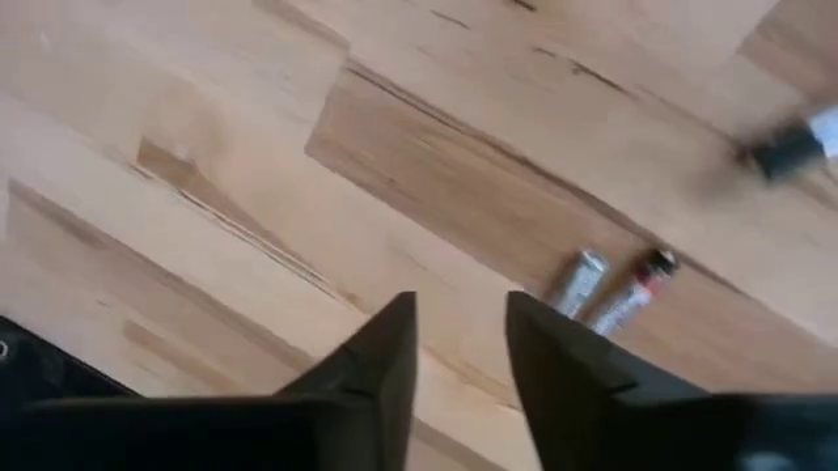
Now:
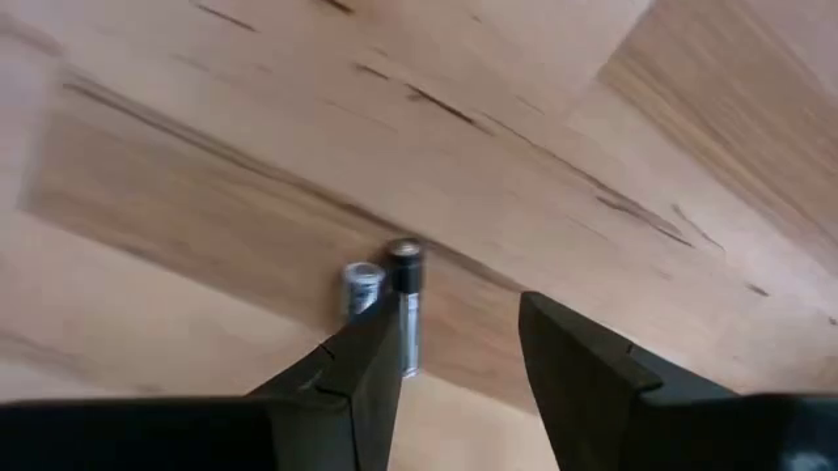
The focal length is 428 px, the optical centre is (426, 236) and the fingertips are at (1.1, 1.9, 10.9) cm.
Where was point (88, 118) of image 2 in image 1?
[356, 91]
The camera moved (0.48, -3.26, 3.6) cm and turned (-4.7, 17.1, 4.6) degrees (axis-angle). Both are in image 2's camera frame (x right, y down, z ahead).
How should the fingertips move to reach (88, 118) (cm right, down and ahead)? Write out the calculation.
Same point in image 1: (356, 91)
Lens distortion: small
With the camera's turn undone = (356, 91) rotated by (4.7, -17.1, -4.6) degrees = (193, 45)
Disparity in x = 193 - 88 = 105 px
Pixels from centre = 193 - 426 = -233 px
Depth = (focal length * move right - pixels from centre * move ahead) / disparity = (428 * 0.48 - (-233) * 3.6) / 105 = (205.44 - (-838.8)) / 105 = 1044.24 / 105 = 9.9 cm
Right of the camera = (x - centre x) * depth / focal length = (88 - 426) * 9.9 / 428 = -7.8 cm
Down from the camera = (y - centre y) * depth / focal length = (118 - 236) * 9.9 / 428 = -2.7 cm
Offset = (right, down, depth) - fingertips = (-7.8, -2.7, 9.9) - (1.1, 1.9, 10.9) = (-8.9, -4.6, -1.0) cm
Would closing now pinch that exact spot? no
